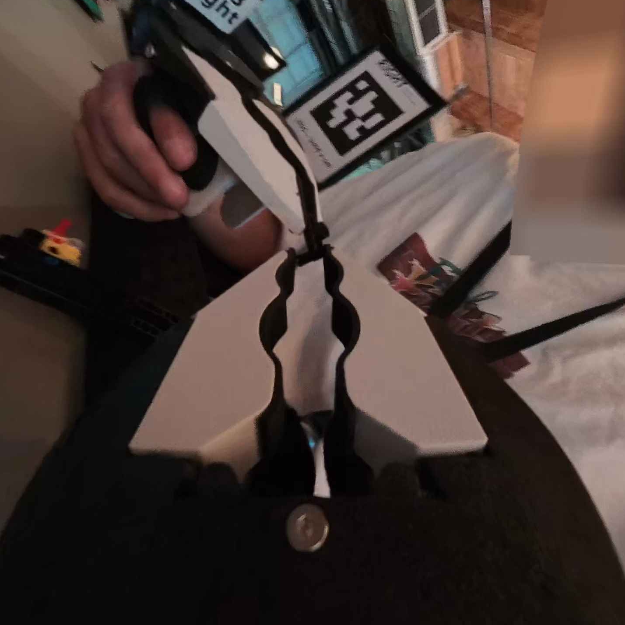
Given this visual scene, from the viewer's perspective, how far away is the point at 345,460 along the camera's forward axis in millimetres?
230

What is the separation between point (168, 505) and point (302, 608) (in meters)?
0.023

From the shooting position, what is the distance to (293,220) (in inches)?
5.55

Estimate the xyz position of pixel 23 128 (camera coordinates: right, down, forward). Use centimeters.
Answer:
(-20.2, -13.0, 23.8)

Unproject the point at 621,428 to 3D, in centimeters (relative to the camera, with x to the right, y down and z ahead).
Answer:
(18.1, 6.6, 21.1)

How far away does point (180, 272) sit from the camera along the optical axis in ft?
0.881

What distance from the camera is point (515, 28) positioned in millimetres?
3008

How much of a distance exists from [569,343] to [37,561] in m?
0.289

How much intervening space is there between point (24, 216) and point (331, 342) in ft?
0.747

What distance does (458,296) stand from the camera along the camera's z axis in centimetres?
28.2

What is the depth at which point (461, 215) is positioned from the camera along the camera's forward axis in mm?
326

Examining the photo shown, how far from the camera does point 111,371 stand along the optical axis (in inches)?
6.57

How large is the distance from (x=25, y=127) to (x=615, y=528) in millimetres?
449

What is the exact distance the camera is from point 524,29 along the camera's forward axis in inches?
116.26

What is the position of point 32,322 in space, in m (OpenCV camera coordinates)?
(-0.128, 0.004, 0.164)

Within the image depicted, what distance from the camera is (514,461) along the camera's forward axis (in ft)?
0.210

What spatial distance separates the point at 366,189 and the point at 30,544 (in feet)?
1.388
